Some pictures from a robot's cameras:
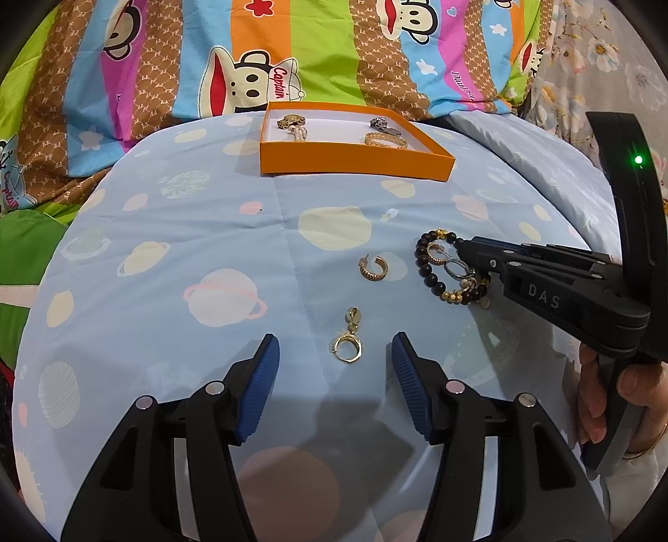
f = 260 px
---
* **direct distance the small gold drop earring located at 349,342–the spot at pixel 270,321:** 4.3 cm.
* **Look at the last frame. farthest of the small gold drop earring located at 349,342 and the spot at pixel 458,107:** The spot at pixel 458,107.
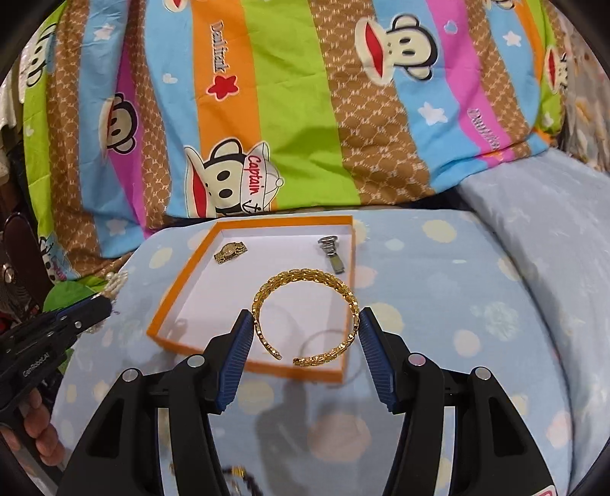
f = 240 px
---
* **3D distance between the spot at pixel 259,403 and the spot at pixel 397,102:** 52.3 cm.
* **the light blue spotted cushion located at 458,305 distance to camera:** 20.5 cm.
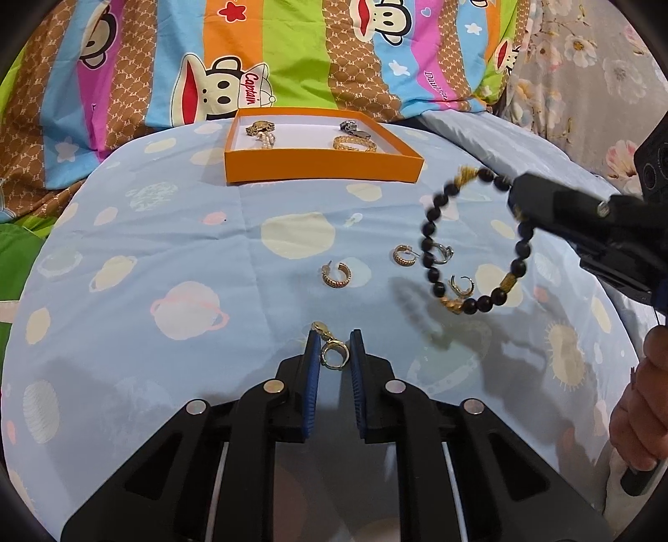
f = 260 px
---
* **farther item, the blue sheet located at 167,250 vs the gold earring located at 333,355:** The blue sheet.
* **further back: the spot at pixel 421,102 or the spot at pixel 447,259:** The spot at pixel 421,102.
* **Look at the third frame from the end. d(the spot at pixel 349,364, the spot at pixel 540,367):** 13.5 cm.
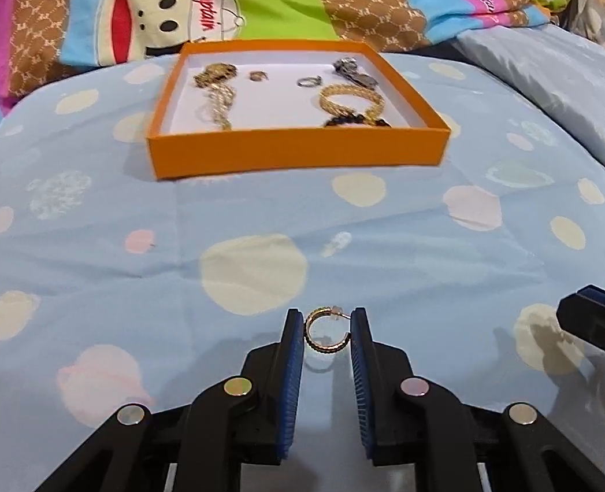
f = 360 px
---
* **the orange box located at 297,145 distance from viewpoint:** 21.9 cm.
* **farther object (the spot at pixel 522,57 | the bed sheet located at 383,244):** The spot at pixel 522,57.
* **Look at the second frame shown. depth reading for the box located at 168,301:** 24.3 cm.
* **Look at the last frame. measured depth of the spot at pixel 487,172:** 25.1 cm.
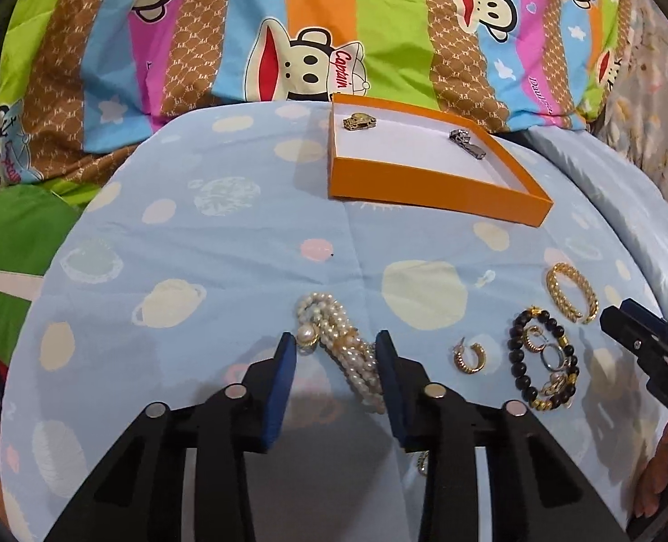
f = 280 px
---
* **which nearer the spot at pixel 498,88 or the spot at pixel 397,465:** The spot at pixel 397,465.
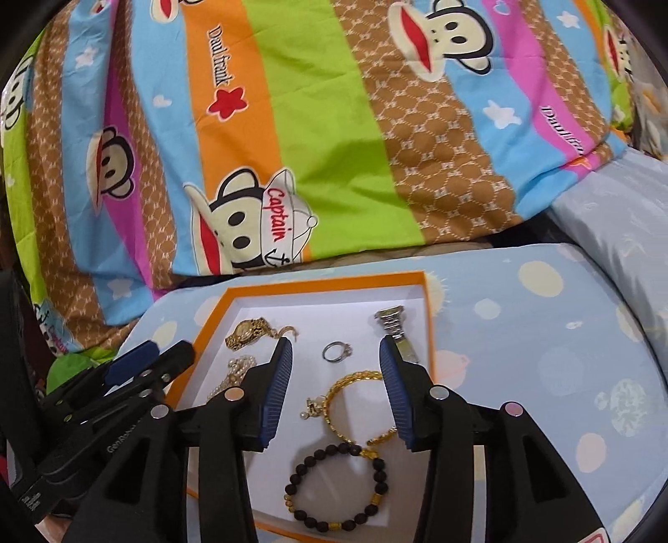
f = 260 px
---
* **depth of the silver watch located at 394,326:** 20.0 cm.
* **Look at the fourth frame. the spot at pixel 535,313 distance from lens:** 16.7 cm.
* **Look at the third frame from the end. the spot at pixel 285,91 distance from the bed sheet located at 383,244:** 19.7 cm.
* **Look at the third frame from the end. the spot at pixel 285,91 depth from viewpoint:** 31.3 cm.
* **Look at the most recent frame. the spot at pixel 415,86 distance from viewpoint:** 29.8 cm.
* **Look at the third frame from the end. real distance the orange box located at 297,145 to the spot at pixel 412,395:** 17.7 cm.
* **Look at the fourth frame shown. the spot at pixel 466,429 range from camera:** 6.2 cm.
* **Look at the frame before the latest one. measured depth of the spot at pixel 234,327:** 13.0 cm.
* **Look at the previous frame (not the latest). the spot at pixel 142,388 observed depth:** 10.1 cm.
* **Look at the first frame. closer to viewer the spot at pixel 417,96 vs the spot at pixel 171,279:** The spot at pixel 171,279.
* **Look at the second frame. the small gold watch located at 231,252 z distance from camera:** 31.4 cm.
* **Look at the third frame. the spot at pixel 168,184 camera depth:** 21.2 cm.
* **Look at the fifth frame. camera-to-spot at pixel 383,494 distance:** 8.6 cm.
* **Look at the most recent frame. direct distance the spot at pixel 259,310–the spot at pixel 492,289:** 23.7 cm.
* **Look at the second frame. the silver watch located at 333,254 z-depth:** 28.3 cm.
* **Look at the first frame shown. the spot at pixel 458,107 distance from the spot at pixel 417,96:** 12.9 cm.
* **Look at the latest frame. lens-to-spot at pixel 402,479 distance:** 11.8 cm.
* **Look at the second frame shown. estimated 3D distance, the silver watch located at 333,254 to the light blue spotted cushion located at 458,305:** 15.7 cm.
